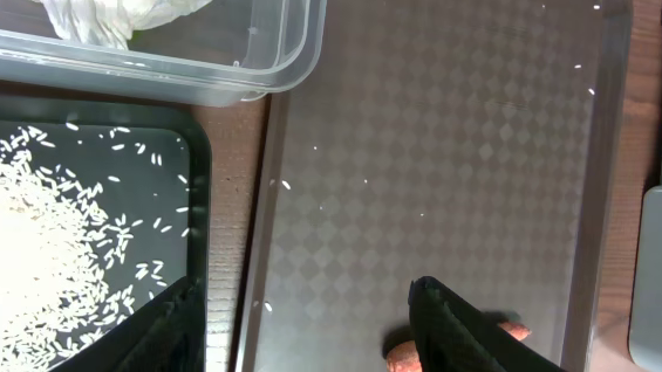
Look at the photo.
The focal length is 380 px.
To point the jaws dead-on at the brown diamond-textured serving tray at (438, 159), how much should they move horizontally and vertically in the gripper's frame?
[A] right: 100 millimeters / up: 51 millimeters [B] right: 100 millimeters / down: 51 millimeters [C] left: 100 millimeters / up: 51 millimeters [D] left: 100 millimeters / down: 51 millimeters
[B] right: 100 millimeters / down: 51 millimeters
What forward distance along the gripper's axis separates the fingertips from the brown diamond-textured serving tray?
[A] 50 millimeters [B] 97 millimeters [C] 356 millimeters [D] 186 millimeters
[D] 186 millimeters
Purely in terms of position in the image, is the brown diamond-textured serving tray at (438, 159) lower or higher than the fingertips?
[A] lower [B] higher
[B] higher
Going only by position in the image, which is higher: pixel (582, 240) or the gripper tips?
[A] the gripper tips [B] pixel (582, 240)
[B] pixel (582, 240)
